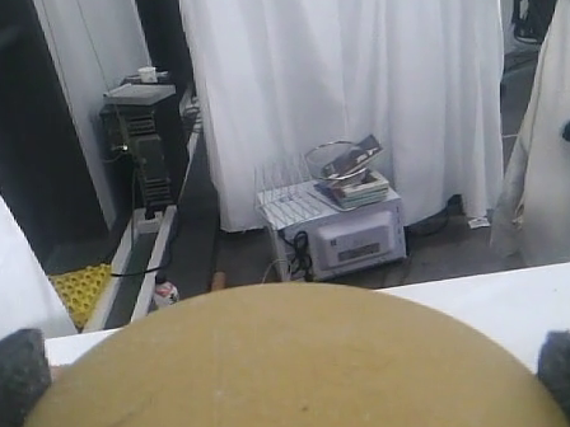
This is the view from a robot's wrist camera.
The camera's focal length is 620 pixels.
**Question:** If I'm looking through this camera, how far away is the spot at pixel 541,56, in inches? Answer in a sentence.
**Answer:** The camera sees the spot at pixel 541,56 at a depth of 42.1 in.

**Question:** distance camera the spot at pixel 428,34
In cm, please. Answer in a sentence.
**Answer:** The distance from the camera to the spot at pixel 428,34 is 181.2 cm.

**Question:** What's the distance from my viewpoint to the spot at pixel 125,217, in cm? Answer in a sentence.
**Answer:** The z-distance from the camera to the spot at pixel 125,217 is 224.5 cm.

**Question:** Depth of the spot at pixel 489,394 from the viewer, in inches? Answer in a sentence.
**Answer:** The spot at pixel 489,394 sits 3.2 in from the camera.

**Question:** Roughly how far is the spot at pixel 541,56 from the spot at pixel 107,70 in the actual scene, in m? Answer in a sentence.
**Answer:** The spot at pixel 107,70 lies at a distance from the spot at pixel 541,56 of about 1.649 m.

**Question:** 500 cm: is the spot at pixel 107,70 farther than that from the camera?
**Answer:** Nope

